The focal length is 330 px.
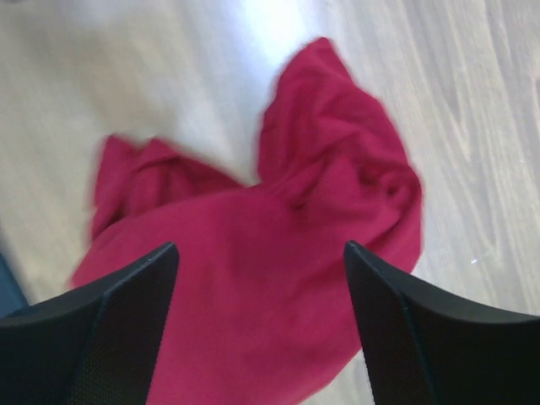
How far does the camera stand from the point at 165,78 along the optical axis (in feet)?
0.853

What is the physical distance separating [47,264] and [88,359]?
0.866 ft

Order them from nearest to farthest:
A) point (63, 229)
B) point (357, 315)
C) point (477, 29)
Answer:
1. point (357, 315)
2. point (477, 29)
3. point (63, 229)

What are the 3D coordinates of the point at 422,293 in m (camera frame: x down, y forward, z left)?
(0.023, 0.087, -0.039)

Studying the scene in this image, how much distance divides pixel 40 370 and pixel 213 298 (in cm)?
14.9

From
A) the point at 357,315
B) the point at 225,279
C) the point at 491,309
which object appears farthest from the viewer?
the point at 225,279

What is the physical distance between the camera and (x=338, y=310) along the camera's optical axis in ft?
0.684

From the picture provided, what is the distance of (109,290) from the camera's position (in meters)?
0.091

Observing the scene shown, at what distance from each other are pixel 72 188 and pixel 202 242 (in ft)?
0.476

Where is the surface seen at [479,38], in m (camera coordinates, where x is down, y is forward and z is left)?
(-0.125, 0.247, -0.157)

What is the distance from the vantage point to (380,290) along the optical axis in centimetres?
9.8

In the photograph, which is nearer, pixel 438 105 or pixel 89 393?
pixel 89 393

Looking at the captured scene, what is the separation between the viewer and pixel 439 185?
0.266 metres

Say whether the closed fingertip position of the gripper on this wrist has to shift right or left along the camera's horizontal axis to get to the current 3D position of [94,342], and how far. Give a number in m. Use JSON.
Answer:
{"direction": "left", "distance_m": 0.037}

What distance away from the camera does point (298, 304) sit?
206 millimetres

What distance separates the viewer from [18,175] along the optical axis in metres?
0.278

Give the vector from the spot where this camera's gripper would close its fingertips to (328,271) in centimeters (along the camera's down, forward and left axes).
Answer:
(2.0, 4.9, -4.0)

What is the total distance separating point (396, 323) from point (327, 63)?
0.185 metres

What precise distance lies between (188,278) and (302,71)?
15.5 cm

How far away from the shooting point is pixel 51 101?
0.266 meters

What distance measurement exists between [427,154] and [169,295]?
223 mm

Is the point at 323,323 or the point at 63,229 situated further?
the point at 63,229

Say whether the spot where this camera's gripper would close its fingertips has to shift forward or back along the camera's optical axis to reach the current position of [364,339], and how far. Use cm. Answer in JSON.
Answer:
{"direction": "back", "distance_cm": 3.3}

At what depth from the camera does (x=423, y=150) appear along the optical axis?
0.262 metres

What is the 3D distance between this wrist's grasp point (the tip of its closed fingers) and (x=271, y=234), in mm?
59

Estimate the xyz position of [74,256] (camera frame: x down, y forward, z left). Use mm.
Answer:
(46, 288, 173)

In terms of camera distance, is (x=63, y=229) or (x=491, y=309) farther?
(x=63, y=229)
